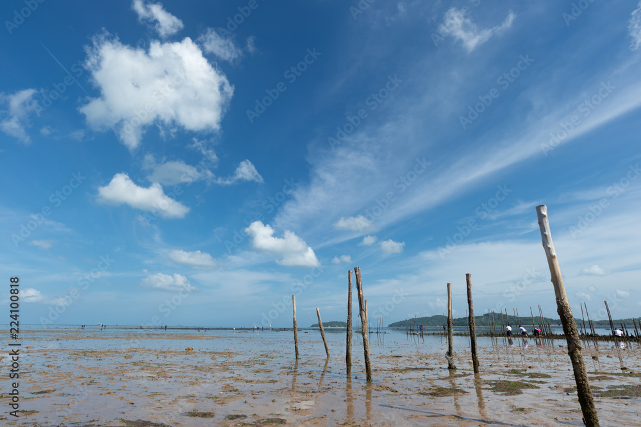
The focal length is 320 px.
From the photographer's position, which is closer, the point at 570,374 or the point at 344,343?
the point at 570,374

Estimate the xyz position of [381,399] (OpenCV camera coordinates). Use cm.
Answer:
(224, 679, 1169)

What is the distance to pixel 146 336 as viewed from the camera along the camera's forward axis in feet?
201

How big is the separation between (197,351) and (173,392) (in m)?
20.1

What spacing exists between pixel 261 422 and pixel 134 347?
3251 centimetres

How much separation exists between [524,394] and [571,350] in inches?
240

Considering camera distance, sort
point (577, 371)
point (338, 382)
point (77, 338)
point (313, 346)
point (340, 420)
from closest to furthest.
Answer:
point (577, 371) < point (340, 420) < point (338, 382) < point (313, 346) < point (77, 338)

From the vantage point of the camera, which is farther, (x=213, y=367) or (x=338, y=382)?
(x=213, y=367)

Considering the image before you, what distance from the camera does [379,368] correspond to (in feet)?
63.3

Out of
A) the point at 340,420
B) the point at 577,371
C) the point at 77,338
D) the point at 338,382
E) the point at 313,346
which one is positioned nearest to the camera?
the point at 577,371

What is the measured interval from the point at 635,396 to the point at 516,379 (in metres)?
4.67

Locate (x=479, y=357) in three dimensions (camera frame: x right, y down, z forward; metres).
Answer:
(12.67, 11.49, 25.50)

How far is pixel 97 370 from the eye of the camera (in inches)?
705

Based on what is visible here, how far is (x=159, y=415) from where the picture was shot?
9.49 meters

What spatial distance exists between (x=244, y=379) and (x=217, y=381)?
1.35 m

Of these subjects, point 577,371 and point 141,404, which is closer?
point 577,371

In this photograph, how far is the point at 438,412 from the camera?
9789 mm

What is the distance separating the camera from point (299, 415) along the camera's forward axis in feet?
31.4

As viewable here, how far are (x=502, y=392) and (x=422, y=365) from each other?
8627mm

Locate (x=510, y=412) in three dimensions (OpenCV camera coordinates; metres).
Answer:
(5.75, 6.02, 9.66)

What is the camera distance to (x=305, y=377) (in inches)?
658

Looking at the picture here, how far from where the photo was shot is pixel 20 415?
9.20m

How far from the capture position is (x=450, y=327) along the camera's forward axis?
17.8m
